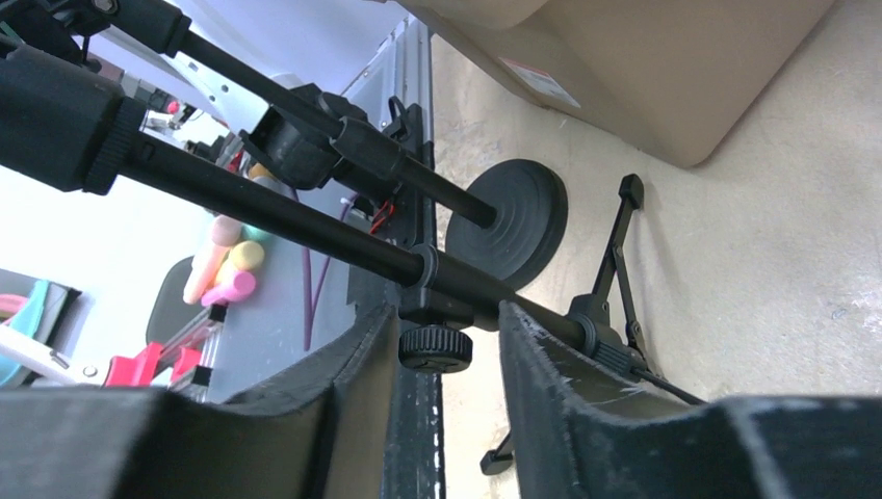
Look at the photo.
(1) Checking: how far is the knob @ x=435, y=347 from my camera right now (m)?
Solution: 0.127 m
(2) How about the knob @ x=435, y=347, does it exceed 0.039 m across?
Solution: no
